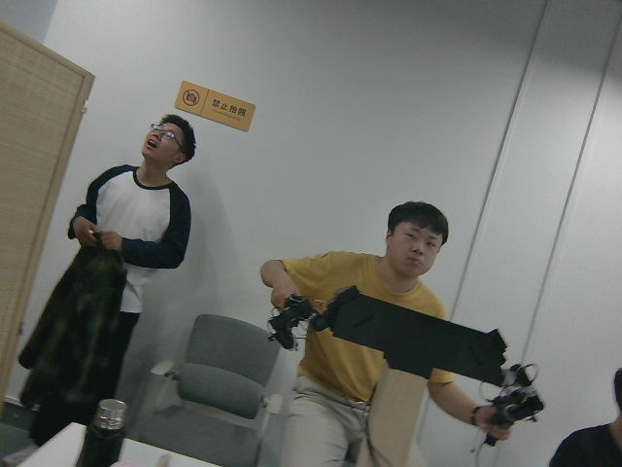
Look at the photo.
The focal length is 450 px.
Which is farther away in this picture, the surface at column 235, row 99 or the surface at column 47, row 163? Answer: surface at column 235, row 99
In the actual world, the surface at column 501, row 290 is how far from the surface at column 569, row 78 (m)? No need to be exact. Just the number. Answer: 1.1
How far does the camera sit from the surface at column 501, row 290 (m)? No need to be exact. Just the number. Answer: 2.2
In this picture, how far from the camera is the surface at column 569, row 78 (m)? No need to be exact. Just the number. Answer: 2.2
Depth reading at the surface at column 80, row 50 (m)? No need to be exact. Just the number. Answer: 2.3
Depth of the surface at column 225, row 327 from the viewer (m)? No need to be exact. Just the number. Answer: 2.1
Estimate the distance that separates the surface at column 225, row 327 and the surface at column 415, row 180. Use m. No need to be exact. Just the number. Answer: 1.1
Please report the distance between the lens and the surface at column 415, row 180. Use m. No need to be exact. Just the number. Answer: 2.2
